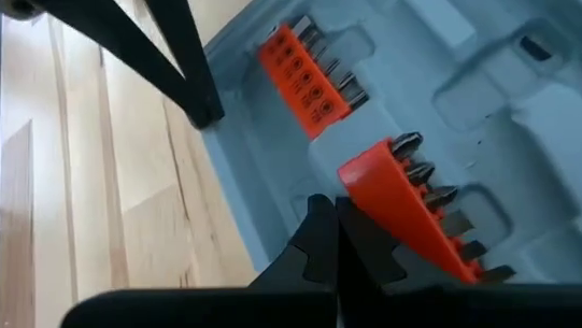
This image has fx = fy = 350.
I need the depth offset of point (59, 152) relative to point (121, 171), please. Round it.
4 centimeters.

How far is point (83, 298) from me, looking through this camera? Round it.
20 centimeters.

Is the camera more than 6.8 centimeters away from point (542, 234)?
Yep.

Give the depth of point (561, 116) relative to the camera. Round it.
9 centimeters.

What's the camera's distance to point (421, 4)? Round it.
12 centimeters.

Report the point-to-point distance between point (421, 4) and point (59, 152). Round it.
24 centimeters.

What depth would a depth sensor at the camera report for point (474, 175)? Round it.
10 centimeters.

